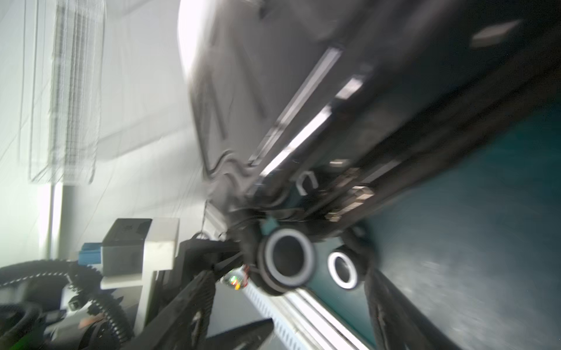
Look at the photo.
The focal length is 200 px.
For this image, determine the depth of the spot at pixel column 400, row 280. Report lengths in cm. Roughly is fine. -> The camera depth at the spot at pixel column 400, row 280 is 27 cm.
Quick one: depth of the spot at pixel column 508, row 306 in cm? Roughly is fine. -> Looking through the camera, the spot at pixel column 508, row 306 is about 20 cm away.
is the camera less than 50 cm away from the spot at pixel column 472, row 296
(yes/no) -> Yes
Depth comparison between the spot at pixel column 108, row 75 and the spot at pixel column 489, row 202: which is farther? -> Looking at the spot at pixel column 108, row 75 and the spot at pixel column 489, row 202, the one further back is the spot at pixel column 108, row 75.
